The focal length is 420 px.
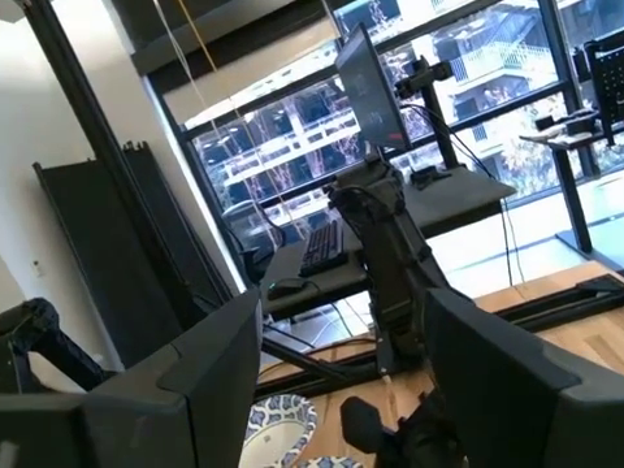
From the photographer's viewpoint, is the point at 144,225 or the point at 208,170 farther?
the point at 208,170

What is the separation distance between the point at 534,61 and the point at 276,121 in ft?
6.850

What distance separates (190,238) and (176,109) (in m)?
1.102

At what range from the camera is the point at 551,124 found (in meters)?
2.428

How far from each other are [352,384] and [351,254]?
0.494 metres

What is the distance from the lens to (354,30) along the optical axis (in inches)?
42.74

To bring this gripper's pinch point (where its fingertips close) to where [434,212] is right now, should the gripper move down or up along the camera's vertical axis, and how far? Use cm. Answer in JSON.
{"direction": "up", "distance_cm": 7.5}

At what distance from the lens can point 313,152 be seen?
11.487 ft

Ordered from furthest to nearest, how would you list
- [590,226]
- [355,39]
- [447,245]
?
[447,245], [590,226], [355,39]

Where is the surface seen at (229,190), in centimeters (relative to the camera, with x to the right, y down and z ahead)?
(-71.0, -37.5, 362.7)

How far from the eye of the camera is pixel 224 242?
142.84 inches

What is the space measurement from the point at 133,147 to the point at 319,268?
265.8 cm

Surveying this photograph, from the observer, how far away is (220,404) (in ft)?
0.235

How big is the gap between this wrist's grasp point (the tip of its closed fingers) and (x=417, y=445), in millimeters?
399

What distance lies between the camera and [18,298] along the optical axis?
261.5cm

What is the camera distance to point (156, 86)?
11.426ft

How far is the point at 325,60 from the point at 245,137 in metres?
0.896

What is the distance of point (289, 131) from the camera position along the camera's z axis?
3.489 metres

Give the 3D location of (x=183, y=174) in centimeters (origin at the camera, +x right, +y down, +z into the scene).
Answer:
(-104.9, -48.5, 344.3)

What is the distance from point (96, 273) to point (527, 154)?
11.118 feet

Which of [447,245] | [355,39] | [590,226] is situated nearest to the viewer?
[355,39]

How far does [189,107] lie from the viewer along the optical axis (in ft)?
11.492

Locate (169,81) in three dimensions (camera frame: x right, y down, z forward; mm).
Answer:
(-1178, -1263, 3463)

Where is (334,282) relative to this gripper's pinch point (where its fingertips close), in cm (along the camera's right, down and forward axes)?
(5.1, 11.2, 103.0)

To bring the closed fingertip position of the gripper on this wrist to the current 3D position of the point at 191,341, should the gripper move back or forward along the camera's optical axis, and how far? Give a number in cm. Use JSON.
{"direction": "back", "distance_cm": 3.4}

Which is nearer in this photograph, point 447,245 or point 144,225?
point 144,225

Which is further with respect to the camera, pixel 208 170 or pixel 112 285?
pixel 208 170
